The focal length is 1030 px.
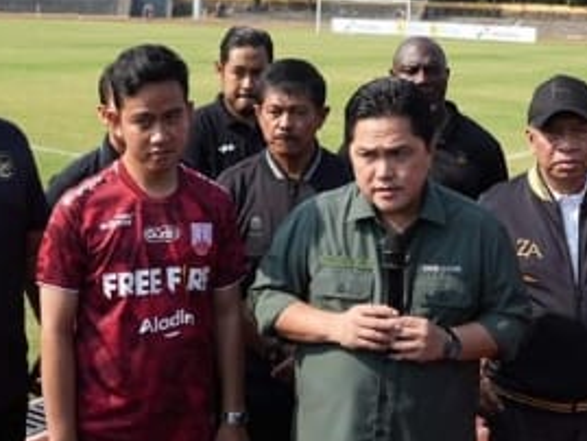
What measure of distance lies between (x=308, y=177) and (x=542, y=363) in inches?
40.6

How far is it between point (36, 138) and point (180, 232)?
429 inches

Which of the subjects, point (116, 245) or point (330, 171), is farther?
point (330, 171)

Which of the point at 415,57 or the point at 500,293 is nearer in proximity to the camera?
the point at 500,293

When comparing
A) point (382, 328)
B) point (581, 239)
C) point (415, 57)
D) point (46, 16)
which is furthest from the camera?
point (46, 16)

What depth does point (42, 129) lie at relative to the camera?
1420cm

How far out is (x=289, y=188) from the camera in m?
3.70

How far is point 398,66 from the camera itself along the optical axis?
4.58 meters

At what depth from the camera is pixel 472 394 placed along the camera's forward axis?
9.56 feet

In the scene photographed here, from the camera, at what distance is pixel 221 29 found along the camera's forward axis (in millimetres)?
55395

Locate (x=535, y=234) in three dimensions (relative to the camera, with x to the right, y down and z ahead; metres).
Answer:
(0.81, 0.04, 3.43)

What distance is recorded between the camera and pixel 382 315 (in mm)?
2706

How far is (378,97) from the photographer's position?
2.81 metres

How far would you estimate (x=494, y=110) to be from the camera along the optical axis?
18204mm

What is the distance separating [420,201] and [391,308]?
0.31 meters

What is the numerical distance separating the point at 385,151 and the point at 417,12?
214 ft

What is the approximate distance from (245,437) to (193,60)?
26699 mm

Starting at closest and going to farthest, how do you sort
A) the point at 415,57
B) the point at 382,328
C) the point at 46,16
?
the point at 382,328, the point at 415,57, the point at 46,16

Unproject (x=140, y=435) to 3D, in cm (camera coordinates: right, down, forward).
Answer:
(-43, 60, 298)

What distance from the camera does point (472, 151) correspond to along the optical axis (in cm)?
452

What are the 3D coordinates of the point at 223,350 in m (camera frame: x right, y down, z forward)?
(-0.21, 0.38, 3.13)

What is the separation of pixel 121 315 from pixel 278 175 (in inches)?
39.0
